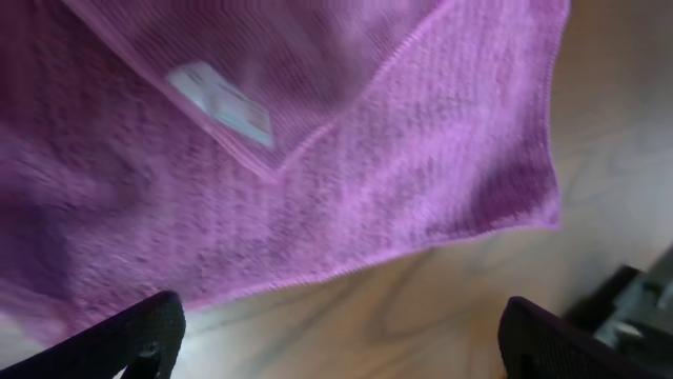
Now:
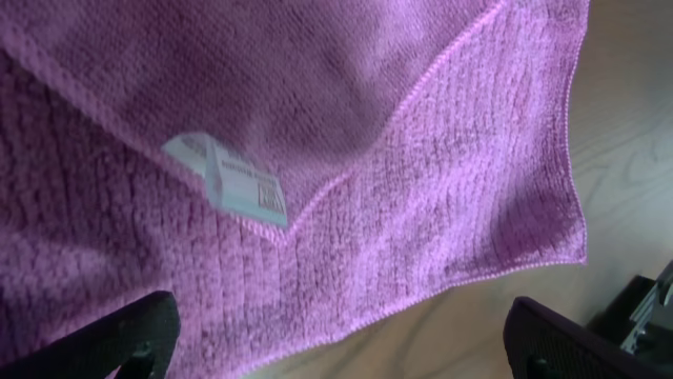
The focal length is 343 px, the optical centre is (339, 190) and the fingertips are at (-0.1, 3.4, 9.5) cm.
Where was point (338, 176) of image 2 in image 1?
[324, 125]
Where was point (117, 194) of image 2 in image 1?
[127, 120]
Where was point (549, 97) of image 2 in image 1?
[531, 76]
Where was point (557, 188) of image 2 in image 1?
[536, 161]
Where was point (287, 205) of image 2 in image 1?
[276, 144]
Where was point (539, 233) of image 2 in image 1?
[516, 200]
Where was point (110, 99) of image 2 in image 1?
[125, 32]
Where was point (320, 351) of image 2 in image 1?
[305, 291]
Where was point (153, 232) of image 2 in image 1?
[157, 157]
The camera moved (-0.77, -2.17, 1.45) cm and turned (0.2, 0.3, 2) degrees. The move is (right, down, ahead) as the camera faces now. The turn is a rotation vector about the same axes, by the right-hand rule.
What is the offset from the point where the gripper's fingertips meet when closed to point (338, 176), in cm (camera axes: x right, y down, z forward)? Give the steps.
In image 1: (324, 125)
Lens distortion: small
With the camera's turn undone = (324, 125) rotated by (-0.2, -0.3, -2) degrees = (320, 127)
Disparity in y = 127 − 176 = -49 px
Pixels from centre = 127 − 190 = -63 px
Depth = (focal length × move down − pixels from centre × move ahead) ÷ disparity = (343 × (-2.17) − (-63) × 1.45) ÷ (-49) = (-744.31 − (-91.35)) ÷ (-49) = -652.96 ÷ (-49) = 13.3 cm
Right of the camera = (x − centre x) × depth ÷ focal length = (338 − 339) × 13.3 ÷ 343 = 0.0 cm
Down from the camera = (y − centre y) × depth ÷ focal length = (176 − 190) × 13.3 ÷ 343 = -0.5 cm
Offset = (right, down, depth) − fingertips = (0.0, -0.5, 13.3) − (-0.1, 3.4, 9.5) = (0.1, -3.9, 3.8) cm
Would the fingertips close on that exact spot? no
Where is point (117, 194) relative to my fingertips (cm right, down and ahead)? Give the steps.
In image 1: (127, 120)
Lens distortion: small
With the camera's turn undone = (127, 120) rotated by (-0.2, -0.3, -2) degrees = (122, 129)
Disparity in y = 129 − 194 = -65 px
Pixels from centre = 129 − 190 = -61 px
Depth = (focal length × move down − pixels from centre × move ahead) ÷ disparity = (343 × (-2.17) − (-61) × 1.45) ÷ (-65) = (-744.31 − (-88.45)) ÷ (-65) = -655.86 ÷ (-65) = 10.1 cm
Right of the camera = (x − centre x) × depth ÷ focal length = (117 − 339) × 10.1 ÷ 343 = -6.5 cm
Down from the camera = (y − centre y) × depth ÷ focal length = (194 − 190) × 10.1 ÷ 343 = 0.1 cm
Offset = (right, down, depth) − fingertips = (-6.5, 0.1, 10.1) − (-0.1, 3.4, 9.5) = (-6.4, -3.3, 0.6) cm
Would the fingertips close on that exact spot? no
